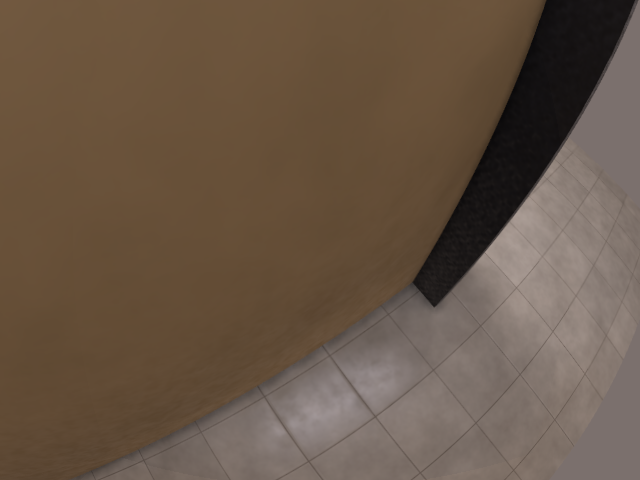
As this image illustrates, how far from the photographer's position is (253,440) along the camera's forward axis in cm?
99.0

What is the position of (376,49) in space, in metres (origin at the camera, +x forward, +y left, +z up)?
(0.274, -0.057, 0.192)

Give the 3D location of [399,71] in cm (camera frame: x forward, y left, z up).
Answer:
(31.7, -9.1, 19.3)

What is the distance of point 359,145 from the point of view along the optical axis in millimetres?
383

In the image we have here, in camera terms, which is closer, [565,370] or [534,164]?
[534,164]

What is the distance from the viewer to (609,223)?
60.08 inches

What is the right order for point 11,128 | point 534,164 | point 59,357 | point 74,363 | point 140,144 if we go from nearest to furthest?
point 11,128 < point 140,144 < point 59,357 < point 74,363 < point 534,164

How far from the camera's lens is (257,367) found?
889 millimetres

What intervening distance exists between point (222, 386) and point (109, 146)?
831 mm

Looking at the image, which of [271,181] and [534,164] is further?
[534,164]

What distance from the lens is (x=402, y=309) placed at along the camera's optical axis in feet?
4.174

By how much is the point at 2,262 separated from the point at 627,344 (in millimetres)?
2276

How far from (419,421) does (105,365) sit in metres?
1.078

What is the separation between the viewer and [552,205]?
158.8cm

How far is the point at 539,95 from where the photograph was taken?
478 mm

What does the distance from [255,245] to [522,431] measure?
1342 millimetres

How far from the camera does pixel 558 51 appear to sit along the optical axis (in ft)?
1.272

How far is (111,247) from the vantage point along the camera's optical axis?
0.853ft

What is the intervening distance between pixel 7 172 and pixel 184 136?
0.487 ft

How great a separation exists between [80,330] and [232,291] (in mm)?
234

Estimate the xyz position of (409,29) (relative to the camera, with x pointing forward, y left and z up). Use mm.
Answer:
(273, -95, 223)

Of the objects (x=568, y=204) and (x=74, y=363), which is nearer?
(x=74, y=363)

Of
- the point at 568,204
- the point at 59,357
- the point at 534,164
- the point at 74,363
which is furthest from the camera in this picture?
the point at 568,204
